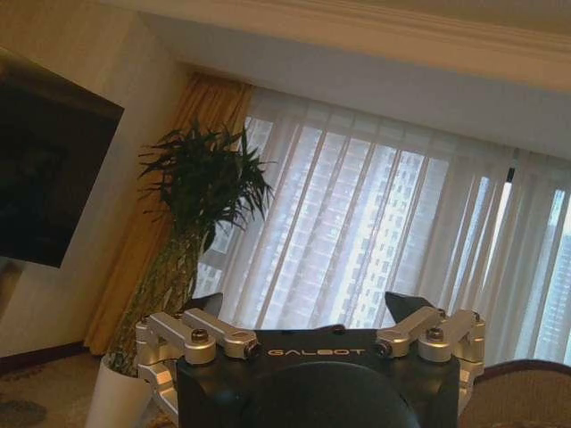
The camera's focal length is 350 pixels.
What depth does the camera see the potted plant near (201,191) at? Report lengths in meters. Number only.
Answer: 1.87
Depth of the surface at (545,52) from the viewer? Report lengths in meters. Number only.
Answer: 1.58
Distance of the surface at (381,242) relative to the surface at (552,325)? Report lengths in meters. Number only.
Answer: 1.18
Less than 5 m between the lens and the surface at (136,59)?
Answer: Yes.
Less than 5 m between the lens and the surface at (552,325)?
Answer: Yes.
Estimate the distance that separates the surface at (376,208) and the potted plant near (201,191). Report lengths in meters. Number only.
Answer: 1.28
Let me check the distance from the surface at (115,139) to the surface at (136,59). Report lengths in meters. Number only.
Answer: 0.53
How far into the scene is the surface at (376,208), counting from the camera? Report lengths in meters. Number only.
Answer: 2.51
